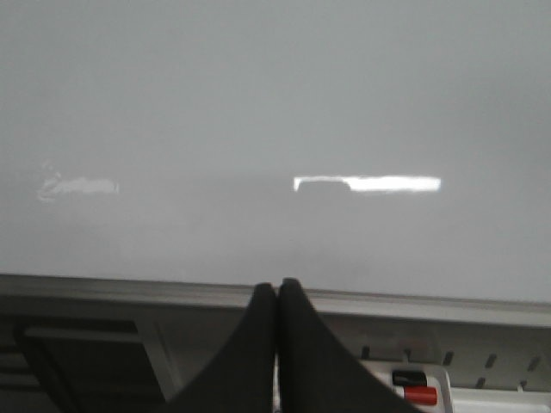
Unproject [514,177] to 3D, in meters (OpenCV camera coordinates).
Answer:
(0.168, -0.014, 0.303)

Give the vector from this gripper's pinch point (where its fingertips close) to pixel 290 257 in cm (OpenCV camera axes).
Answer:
(0.8, 1.5, 21.0)

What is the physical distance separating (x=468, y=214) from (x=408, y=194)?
0.148ft

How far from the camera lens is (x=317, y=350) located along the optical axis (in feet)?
0.26

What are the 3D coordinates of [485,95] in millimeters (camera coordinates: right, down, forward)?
(146, -72, 300)

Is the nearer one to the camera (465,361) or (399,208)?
(399,208)

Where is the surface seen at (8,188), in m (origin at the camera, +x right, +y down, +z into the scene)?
(-0.226, -0.008, 0.355)

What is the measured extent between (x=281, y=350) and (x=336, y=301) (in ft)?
0.79

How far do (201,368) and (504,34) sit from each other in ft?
1.37

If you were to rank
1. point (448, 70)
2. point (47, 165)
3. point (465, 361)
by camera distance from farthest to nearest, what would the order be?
point (465, 361) → point (47, 165) → point (448, 70)

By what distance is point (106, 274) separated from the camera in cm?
34.7

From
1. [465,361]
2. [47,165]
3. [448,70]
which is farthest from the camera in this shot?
[465,361]

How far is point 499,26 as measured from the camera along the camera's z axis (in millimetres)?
295

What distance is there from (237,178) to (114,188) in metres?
0.10

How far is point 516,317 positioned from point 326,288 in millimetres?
138

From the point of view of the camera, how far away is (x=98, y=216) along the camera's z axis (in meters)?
0.34

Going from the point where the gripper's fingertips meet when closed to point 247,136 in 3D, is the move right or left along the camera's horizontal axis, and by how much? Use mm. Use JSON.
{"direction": "left", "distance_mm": 25}

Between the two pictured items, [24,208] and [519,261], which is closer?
[519,261]

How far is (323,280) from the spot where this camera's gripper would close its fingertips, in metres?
0.21

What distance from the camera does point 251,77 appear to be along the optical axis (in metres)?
0.32

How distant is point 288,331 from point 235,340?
0.037ft

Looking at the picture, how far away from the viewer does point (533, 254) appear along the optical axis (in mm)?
306

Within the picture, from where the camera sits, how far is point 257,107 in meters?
0.32

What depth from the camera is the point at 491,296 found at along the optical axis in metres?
0.31

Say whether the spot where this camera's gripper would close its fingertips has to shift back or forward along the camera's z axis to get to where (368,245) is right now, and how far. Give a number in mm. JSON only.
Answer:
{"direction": "forward", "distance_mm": 203}

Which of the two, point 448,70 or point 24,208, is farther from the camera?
point 24,208

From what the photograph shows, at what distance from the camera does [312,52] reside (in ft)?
1.03
